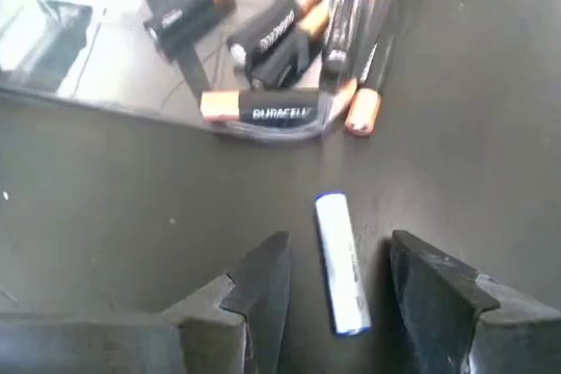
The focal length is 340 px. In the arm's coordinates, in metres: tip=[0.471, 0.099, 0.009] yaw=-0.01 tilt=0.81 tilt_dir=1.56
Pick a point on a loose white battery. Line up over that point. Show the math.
Loose white battery: pixel (341, 264)
Going straight down, the gripper lands at: (334, 251)
Error right in the picture ≈ 0.002 m
Error up in the picture ≈ -0.005 m
Picture right, in the arm's axes = (cos(yaw), sin(yaw)) = (cos(-0.01), sin(-0.01)) = (1.000, -0.010)
Picture up, in the arm's axes = (-sin(yaw), cos(yaw)) = (0.010, 1.000)
Move = error right * picture right + error up * picture up = 0.002 * (1.000, -0.010) + (-0.005) * (0.010, 1.000) = (0.002, -0.005) m
Target = tip + move = (0.471, 0.099) + (0.002, -0.005) = (0.473, 0.094) m
Length of the move = sqrt(0.002^2 + (-0.005)^2) = 0.005 m
Lined up already (within 0.02 m)? 0.005 < 0.02, so yes
